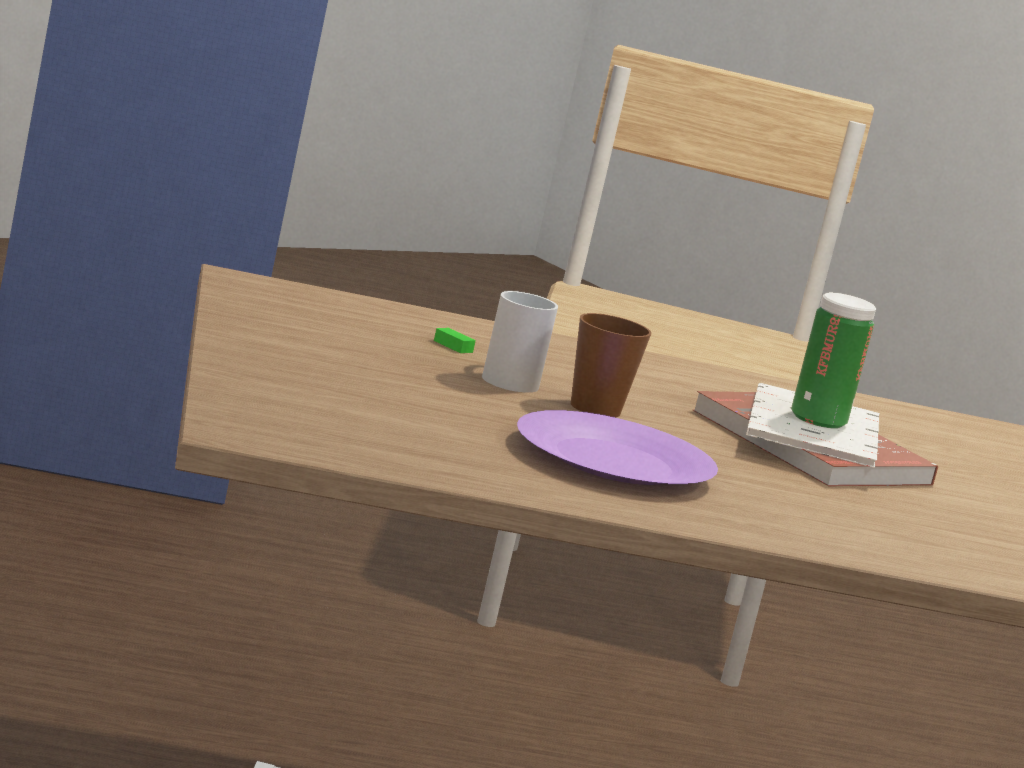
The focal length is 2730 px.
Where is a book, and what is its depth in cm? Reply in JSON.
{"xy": [810, 437], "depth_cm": 311.1}
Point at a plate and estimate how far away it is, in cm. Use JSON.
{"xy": [617, 448], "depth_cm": 300.1}
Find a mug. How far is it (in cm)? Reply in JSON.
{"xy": [519, 341], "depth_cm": 313.3}
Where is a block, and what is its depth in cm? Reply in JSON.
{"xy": [454, 340], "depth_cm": 326.2}
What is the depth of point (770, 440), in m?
3.094
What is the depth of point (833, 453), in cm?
308.9
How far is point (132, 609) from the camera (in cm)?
387.8
